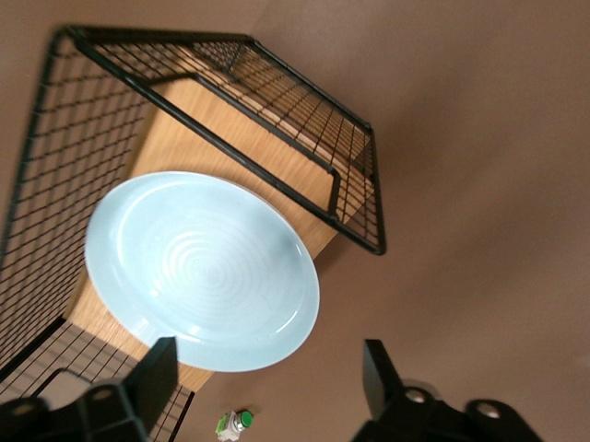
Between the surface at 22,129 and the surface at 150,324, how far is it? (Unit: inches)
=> 12.6
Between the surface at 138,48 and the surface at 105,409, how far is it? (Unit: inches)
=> 6.5
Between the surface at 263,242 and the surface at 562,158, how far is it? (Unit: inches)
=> 12.5
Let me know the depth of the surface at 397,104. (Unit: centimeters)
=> 35.9
